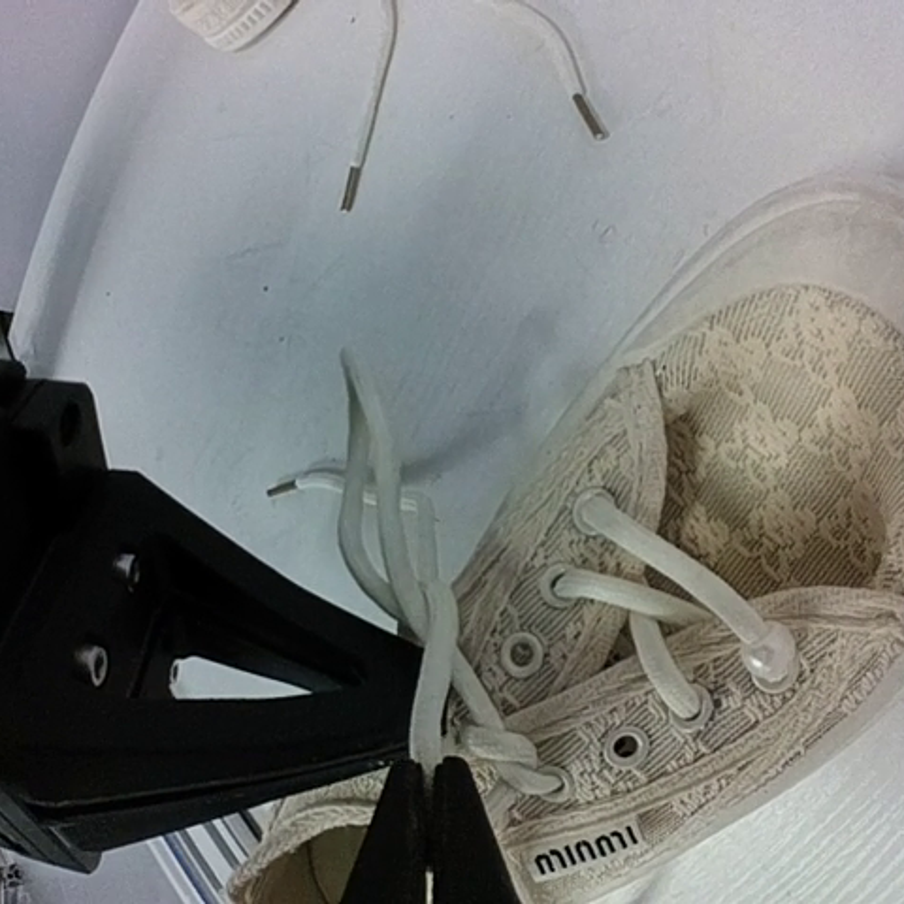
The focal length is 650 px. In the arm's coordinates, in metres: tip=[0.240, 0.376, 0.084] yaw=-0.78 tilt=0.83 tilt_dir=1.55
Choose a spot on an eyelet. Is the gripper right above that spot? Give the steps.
Eyelet: at (524, 648)
Spot straight below the gripper: (447, 778)
Error right in the picture ≈ -0.003 m
Error up in the picture ≈ 0.016 m
Picture right, in the arm's axes = (cos(yaw), sin(yaw)) = (cos(-0.78), sin(-0.78)) = (0.711, -0.703)
Picture up, in the arm's axes = (-sin(yaw), cos(yaw)) = (0.703, 0.711)
Move = error right * picture right + error up * picture up = -0.003 * (0.711, -0.703) + 0.016 * (0.703, 0.711) = (0.009, 0.013) m
Goal = tip + move = (0.240, 0.376) + (0.009, 0.013) = (0.249, 0.389) m
Distance to move = sqrt(0.009^2 + 0.013^2) = 0.016 m
Lined up (within 0.02 m)? 0.016 < 0.02, so yes
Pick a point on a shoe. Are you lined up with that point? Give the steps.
Shoe: at (754, 528)
Spot straight below the gripper: (447, 778)
Error right in the picture ≈ 0.037 m
Error up in the picture ≈ 0.038 m
Picture right, in the arm's axes = (cos(yaw), sin(yaw)) = (cos(-0.78), sin(-0.78)) = (0.711, -0.703)
Picture up, in the arm's axes = (-sin(yaw), cos(yaw)) = (0.703, 0.711)
Move = error right * picture right + error up * picture up = 0.037 * (0.711, -0.703) + 0.038 * (0.703, 0.711) = (0.053, 0.001) m
Goal = tip + move = (0.240, 0.376) + (0.053, 0.001) = (0.293, 0.377) m
Distance to move = sqrt(0.053^2 + 0.001^2) = 0.053 m
Lined up (within 0.02 m)? 0.053 >= 0.02, so no
